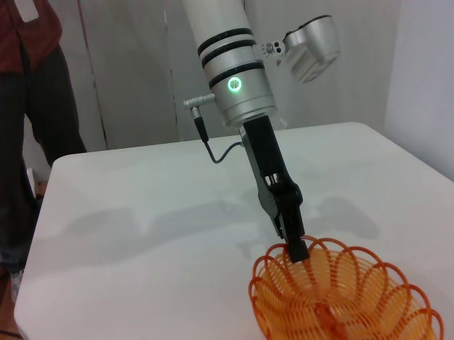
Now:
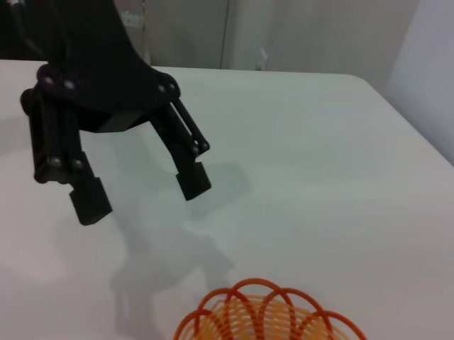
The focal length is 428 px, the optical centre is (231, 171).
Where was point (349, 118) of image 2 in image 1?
[361, 145]
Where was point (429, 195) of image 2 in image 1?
[432, 189]
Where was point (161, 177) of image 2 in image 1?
[224, 201]
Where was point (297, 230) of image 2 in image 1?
[330, 222]
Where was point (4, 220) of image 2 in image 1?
[126, 239]
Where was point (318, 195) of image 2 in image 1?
[342, 199]
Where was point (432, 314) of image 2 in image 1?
[440, 262]
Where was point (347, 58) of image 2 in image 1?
[357, 105]
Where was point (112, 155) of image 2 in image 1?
[186, 193]
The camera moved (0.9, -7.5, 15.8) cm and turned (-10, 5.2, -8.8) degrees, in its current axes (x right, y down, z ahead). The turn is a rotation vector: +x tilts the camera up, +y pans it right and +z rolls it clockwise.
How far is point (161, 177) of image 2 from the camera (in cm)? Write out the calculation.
Match in image 1: (224, 201)
Lens distortion: small
Corrected for the turn = (224, 201) rotated by (10, -5.2, 8.8) degrees = (186, 122)
Shift in y = 122 - 177 = -55 px
Pixels from centre = 122 - 171 = -49 px
Depth = (focal length * move down - pixels from centre * move ahead) / shift = (428 * (-7.5) - (-49) * 15.8) / (-55) = (-3210 - (-774.2)) / (-55) = -2435.8 / (-55) = 44.3 cm
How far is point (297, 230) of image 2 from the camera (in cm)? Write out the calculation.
Match in image 1: (330, 222)
Lens distortion: small
Corrected for the turn = (330, 222) rotated by (10, -5.2, 8.8) degrees = (286, 158)
Shift in y = 158 - 230 = -72 px
Pixels from centre = 158 - 171 = -13 px
Depth = (focal length * move down - pixels from centre * move ahead) / shift = (428 * (-7.5) - (-13) * 15.8) / (-72) = (-3210 - (-205.4)) / (-72) = -3004.6 / (-72) = 41.7 cm
